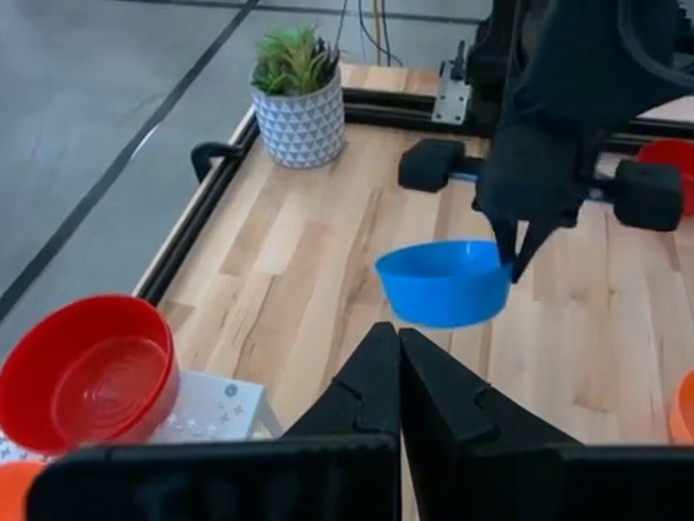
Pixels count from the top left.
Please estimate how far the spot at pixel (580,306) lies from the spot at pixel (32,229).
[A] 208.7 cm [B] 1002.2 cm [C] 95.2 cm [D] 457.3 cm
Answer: [A] 208.7 cm
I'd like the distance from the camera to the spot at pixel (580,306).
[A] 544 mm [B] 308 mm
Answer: [A] 544 mm
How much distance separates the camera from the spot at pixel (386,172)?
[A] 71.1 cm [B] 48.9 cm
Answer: [A] 71.1 cm
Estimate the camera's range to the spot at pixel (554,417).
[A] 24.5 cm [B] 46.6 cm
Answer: [B] 46.6 cm
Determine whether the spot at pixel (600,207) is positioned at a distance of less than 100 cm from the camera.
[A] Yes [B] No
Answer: [A] Yes
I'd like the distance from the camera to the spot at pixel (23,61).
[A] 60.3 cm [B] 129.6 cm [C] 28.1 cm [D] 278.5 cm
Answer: [D] 278.5 cm
